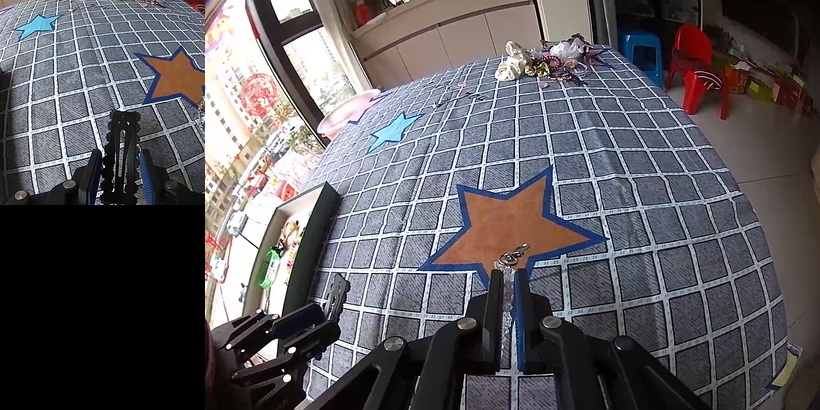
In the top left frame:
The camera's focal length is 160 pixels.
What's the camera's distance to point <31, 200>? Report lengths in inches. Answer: Depth: 2.7in.
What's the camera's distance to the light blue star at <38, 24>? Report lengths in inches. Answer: Depth: 13.4in.
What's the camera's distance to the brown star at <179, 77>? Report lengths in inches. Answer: Depth: 8.8in.
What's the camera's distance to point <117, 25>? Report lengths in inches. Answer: Depth: 12.3in.
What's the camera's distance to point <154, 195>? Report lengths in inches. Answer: Depth: 2.7in.
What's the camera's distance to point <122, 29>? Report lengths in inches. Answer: Depth: 12.0in.
